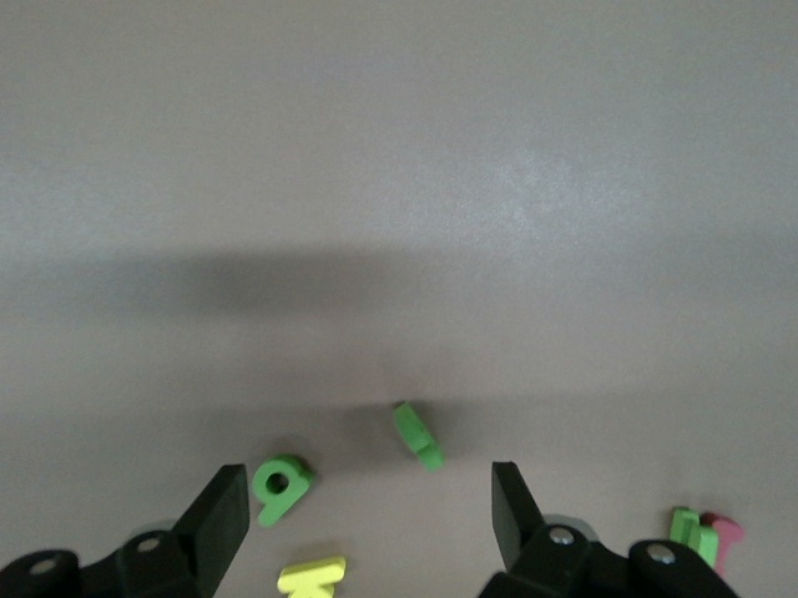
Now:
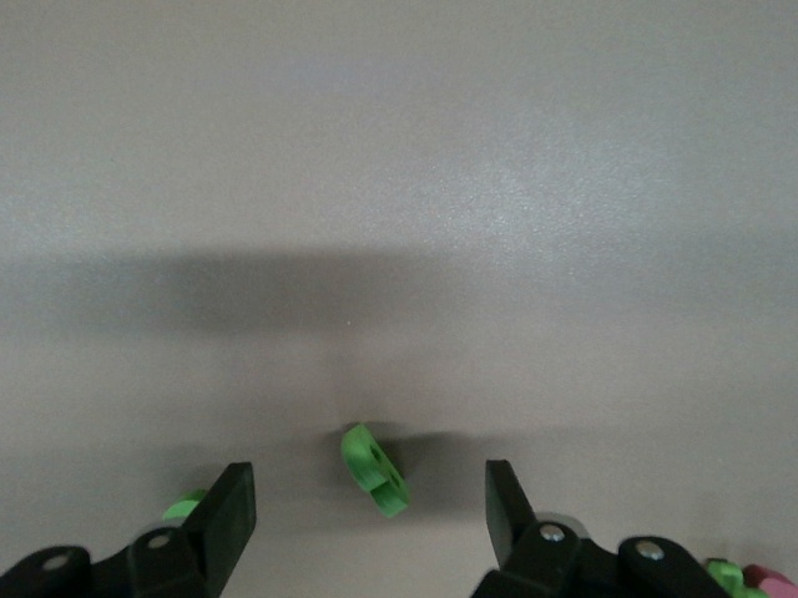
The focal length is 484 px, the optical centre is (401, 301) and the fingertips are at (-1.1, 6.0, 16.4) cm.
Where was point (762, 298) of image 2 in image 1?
[735, 287]
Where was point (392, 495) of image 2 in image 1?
[433, 453]
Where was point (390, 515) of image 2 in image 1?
[433, 469]
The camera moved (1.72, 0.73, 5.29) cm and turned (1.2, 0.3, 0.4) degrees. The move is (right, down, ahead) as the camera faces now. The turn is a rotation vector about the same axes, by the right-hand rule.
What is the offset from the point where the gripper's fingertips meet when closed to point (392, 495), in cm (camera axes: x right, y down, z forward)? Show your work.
In image 1: (433, 453)
Lens distortion: small
Without the rotation = (433, 453) rotated by (-1.2, -0.3, -0.4) degrees = (432, 464)
Disparity in x = 432 - 392 = 40 px
Pixels from centre = 432 - 401 = 31 px
Depth = (focal length · move right - pixels from centre · move ahead) / disparity = (484 · 1.72 - 31 · 5.29) / 40 = (832.48 - 163.99) / 40 = 668.49 / 40 = 16.7 cm
Right of the camera = (x - centre x) · depth / focal length = (392 - 401) · 16.7 / 484 = -0.3 cm
Down from the camera = (y - centre y) · depth / focal length = (495 - 301) · 16.7 / 484 = 6.7 cm
Offset = (right, down, depth) - fingertips = (-0.3, 6.7, 16.7) - (-1.1, 6.0, 16.4) = (0.8, 0.7, 0.3) cm
Between the fingers? yes
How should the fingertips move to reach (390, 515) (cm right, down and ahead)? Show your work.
In image 1: (433, 469)
Lens distortion: small
Without the rotation = (433, 469) rotated by (-1.2, -0.3, -0.4) degrees = (432, 480)
Disparity in x = 432 - 390 = 42 px
Pixels from centre = 432 - 401 = 31 px
Depth = (focal length · move right - pixels from centre · move ahead) / disparity = (484 · 1.72 - 31 · 5.29) / 42 = (832.48 - 163.99) / 42 = 668.49 / 42 = 15.9 cm
Right of the camera = (x - centre x) · depth / focal length = (390 - 401) · 15.9 / 484 = -0.4 cm
Down from the camera = (y - centre y) · depth / focal length = (515 - 301) · 15.9 / 484 = 7.0 cm
Offset = (right, down, depth) - fingertips = (-0.4, 7.0, 15.9) - (-1.1, 6.0, 16.4) = (0.7, 1.0, -0.5) cm
Between the fingers? maybe
